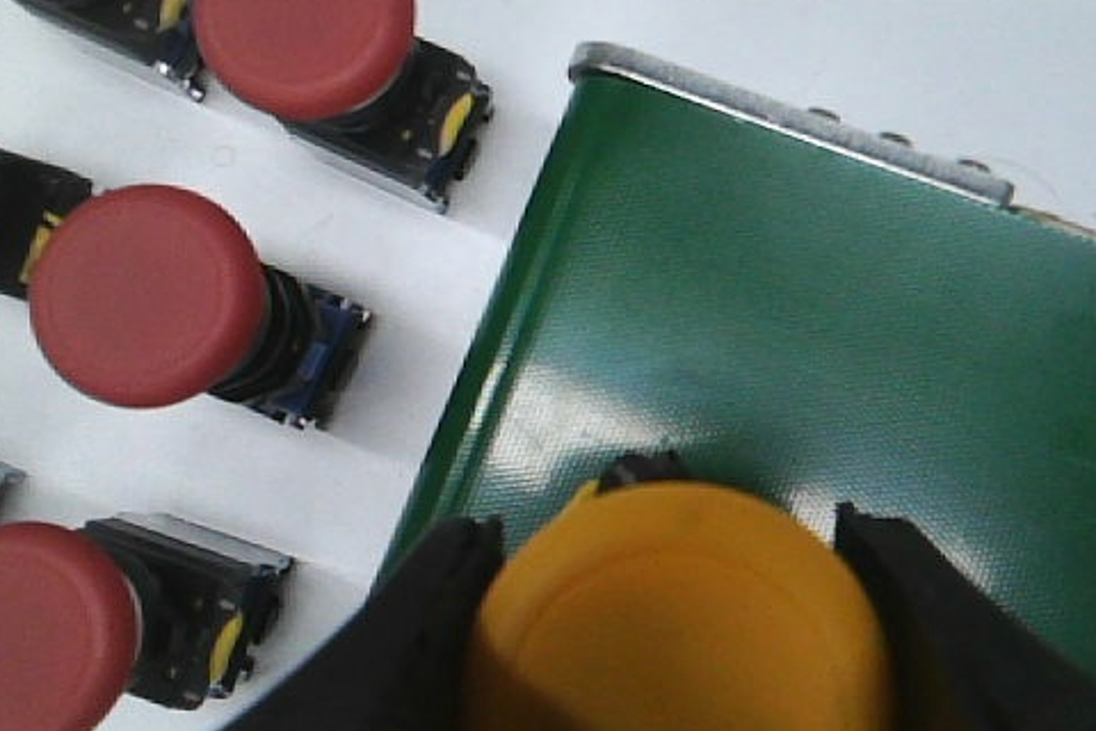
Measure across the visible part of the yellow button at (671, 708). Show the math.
Actual size ≈ 3.7 cm
Edge pixels: (464, 708), (891, 708)
Size in the image = 891 − 464 = 427 px
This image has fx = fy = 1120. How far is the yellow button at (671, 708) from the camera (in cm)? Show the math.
Distance from the camera = focal length × actual size / size in the image = 1120 × 3.7 / 427 = 9.7 cm
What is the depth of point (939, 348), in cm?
18.8
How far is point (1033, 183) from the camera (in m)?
0.263
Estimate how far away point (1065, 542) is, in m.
0.183
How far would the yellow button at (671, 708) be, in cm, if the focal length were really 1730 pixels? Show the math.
Distance from the camera = focal length × actual size / size in the image = 1730 × 3.7 / 427 = 15.0 cm
